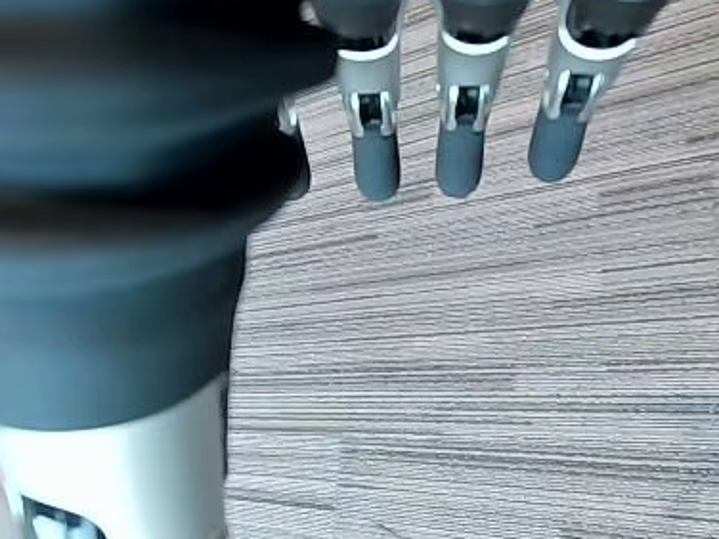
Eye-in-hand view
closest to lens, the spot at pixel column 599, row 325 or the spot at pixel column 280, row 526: The spot at pixel column 599, row 325
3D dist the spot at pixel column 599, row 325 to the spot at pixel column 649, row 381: 78 mm
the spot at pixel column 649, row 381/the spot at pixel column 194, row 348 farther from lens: The spot at pixel column 649, row 381
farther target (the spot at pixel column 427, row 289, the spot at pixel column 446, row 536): The spot at pixel column 427, row 289
